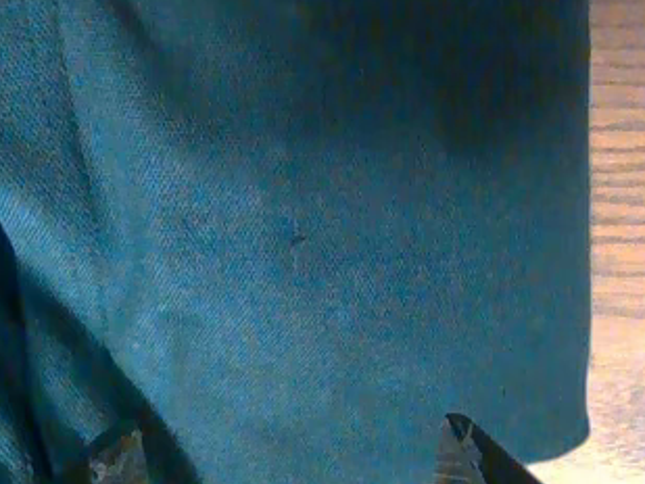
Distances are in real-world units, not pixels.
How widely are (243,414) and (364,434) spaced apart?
28mm

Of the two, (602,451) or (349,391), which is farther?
(602,451)

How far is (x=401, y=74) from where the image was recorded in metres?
0.136

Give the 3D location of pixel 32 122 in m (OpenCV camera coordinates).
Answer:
(-0.059, -0.024, 0.133)

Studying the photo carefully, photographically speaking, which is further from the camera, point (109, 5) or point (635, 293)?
point (635, 293)

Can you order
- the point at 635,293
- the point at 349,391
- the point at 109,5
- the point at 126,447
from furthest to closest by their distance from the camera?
the point at 635,293 → the point at 349,391 → the point at 109,5 → the point at 126,447

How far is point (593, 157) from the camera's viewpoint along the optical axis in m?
0.187

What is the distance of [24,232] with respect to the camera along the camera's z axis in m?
0.137

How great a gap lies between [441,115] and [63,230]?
0.081m

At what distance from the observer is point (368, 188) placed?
0.138 m

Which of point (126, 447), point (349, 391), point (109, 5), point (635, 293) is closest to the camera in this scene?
point (126, 447)

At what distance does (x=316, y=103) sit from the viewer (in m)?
0.134

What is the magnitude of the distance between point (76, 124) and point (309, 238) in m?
0.053

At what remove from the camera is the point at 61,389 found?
0.146m

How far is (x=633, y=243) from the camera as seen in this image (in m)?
0.195

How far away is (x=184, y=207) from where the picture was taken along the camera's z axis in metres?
0.134

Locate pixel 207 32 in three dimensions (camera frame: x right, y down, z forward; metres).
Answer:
(-0.023, -0.041, 0.131)

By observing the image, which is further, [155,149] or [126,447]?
[155,149]

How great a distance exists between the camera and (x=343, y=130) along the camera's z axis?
13.5 centimetres

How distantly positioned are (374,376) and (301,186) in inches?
1.80

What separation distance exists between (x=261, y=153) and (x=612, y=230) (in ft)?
0.368

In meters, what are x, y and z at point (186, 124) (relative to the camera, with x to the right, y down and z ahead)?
(-0.027, -0.023, 0.130)
